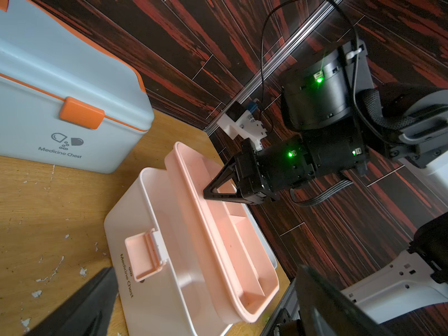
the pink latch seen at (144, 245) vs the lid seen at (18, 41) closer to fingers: The pink latch
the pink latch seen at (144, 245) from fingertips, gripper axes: Left 68 mm / down 86 mm / forward 98 mm
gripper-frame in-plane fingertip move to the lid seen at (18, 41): Left 197 mm / up 112 mm
